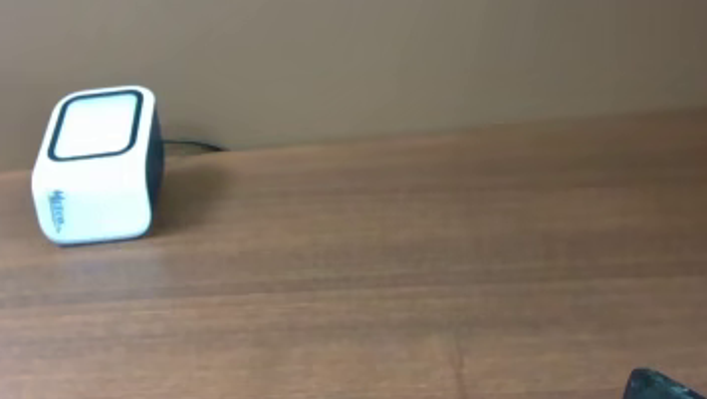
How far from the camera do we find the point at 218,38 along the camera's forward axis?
0.581 metres

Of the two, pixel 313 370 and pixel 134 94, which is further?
pixel 134 94

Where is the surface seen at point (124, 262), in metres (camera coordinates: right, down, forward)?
(-0.171, 0.047, 0.473)

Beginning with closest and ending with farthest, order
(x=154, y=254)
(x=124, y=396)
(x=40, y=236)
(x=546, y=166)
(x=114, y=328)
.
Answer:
1. (x=124, y=396)
2. (x=114, y=328)
3. (x=154, y=254)
4. (x=40, y=236)
5. (x=546, y=166)

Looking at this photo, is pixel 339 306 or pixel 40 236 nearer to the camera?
pixel 339 306

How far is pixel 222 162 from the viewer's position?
24.13 inches

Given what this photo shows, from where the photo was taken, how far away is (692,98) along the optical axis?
63.4 centimetres

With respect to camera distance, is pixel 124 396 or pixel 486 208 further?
pixel 486 208

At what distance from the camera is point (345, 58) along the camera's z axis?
0.596 meters

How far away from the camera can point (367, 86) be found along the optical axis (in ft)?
2.004

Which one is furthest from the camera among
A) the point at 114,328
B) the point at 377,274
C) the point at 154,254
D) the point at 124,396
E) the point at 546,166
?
the point at 546,166

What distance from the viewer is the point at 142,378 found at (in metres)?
0.368

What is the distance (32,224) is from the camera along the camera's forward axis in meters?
0.532

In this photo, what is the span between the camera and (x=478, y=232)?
479 mm

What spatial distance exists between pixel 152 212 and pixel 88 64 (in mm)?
189

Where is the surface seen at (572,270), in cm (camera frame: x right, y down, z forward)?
(14.0, 4.5, 43.1)

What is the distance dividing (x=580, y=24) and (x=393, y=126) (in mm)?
193

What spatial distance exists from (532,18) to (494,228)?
0.720ft

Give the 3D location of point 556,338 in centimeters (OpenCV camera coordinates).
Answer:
(11.4, 7.7, 37.8)

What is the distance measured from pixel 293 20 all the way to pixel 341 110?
0.323 ft

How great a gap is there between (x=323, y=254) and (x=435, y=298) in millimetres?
91

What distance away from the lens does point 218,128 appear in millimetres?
625

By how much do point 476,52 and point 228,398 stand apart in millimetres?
393
